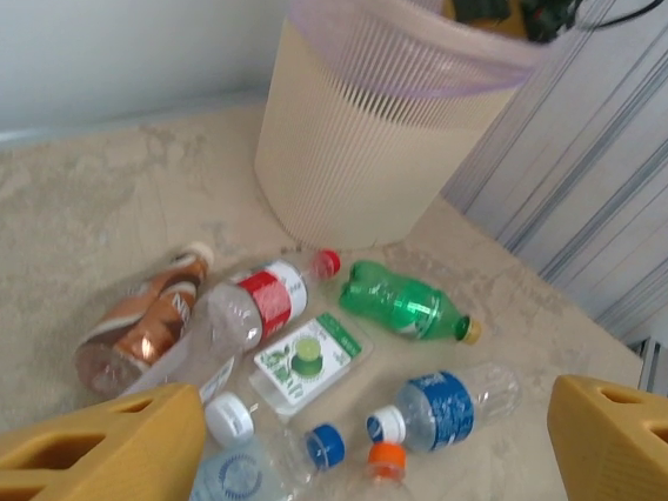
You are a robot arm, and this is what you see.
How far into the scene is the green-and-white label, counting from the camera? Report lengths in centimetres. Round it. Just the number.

41

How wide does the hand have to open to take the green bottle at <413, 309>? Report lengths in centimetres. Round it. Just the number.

6

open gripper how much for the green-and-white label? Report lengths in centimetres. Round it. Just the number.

5

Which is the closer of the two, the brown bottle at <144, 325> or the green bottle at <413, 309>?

brown bottle

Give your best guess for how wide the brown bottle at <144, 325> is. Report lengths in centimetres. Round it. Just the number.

5

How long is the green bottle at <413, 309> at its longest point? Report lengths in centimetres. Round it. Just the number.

16

